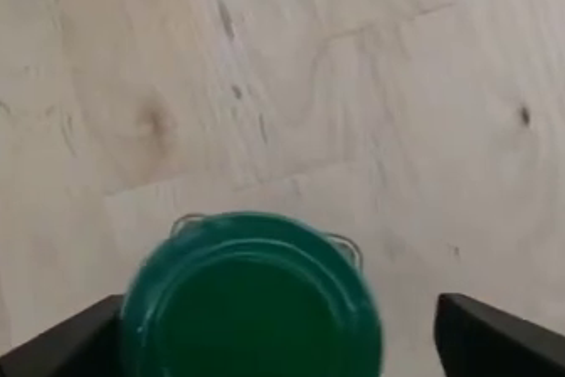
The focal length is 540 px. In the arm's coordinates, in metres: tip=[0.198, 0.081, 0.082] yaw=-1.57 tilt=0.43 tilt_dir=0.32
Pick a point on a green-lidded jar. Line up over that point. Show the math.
Green-lidded jar: at (253, 342)
Going straight down, the gripper lands at: (284, 316)
Offset right in the image ≈ -0.003 m
Offset up in the image ≈ -0.001 m
Image right, in the arm's axes = (cos(yaw), sin(yaw)) = (cos(-1.57), sin(-1.57)) = (0.001, -1.000)
Image up, in the arm's axes = (-sin(yaw), cos(yaw)) = (1.000, 0.001)
Move = offset right × image right + offset up × image up = -0.003 × (0.001, -1.000) + (-0.001) × (1.000, 0.001) = (-0.001, 0.003) m
New position = tip + move = (0.198, 0.081) + (-0.001, 0.003) = (0.197, 0.084) m
Length of the move = √((-0.001)² + 0.003²) = 0.003 m
Lined up already (within 0.02 m)? 0.003 < 0.02, so yes
